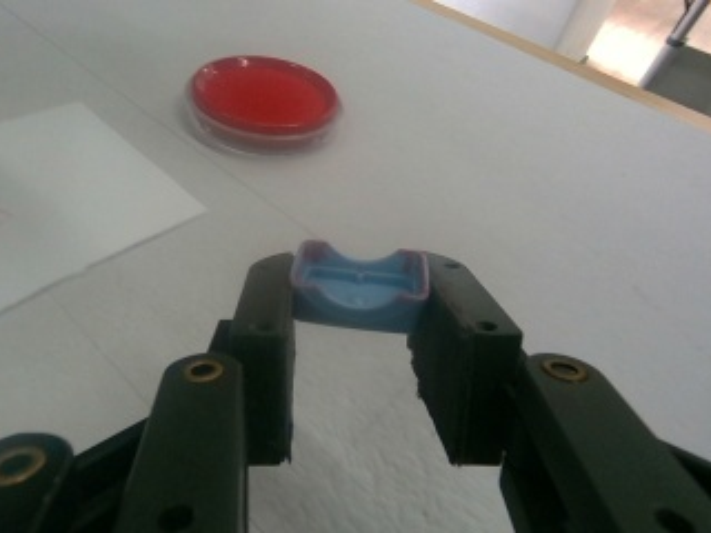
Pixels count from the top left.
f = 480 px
depth reading for the spot at (387, 138) ... 26.2 cm
the small blue cap seen at (358, 287) depth ... 8.1 cm
the spot at (332, 489) camera range ... 13.0 cm
larger camera distance the spot at (709, 87) or the spot at (581, 185) ... the spot at (709, 87)
the spot at (218, 276) z distance from camera ... 17.1 cm
the spot at (667, 165) distance from lens ... 30.7 cm
